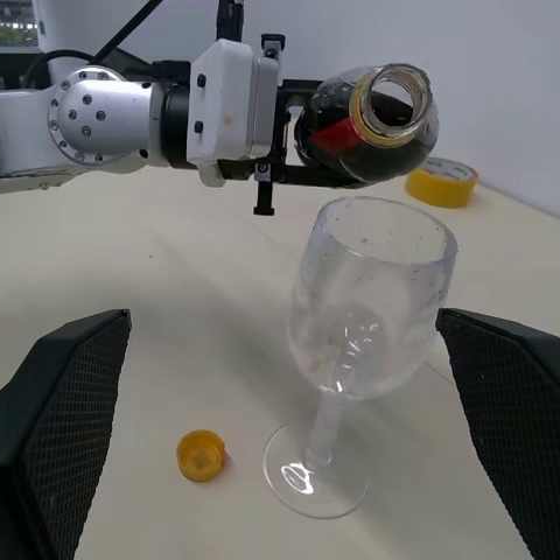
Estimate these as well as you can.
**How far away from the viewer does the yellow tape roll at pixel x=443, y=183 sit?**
599 millimeters.

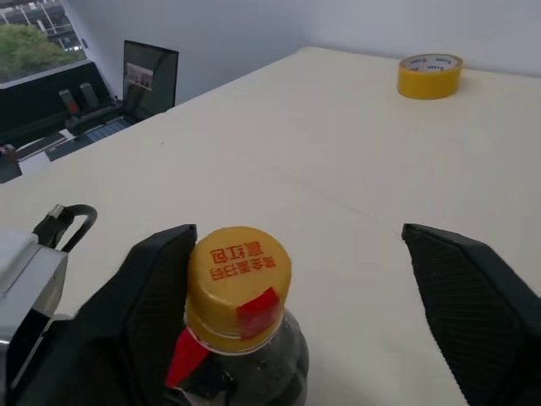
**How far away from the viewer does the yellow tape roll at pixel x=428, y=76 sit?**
454 millimeters.

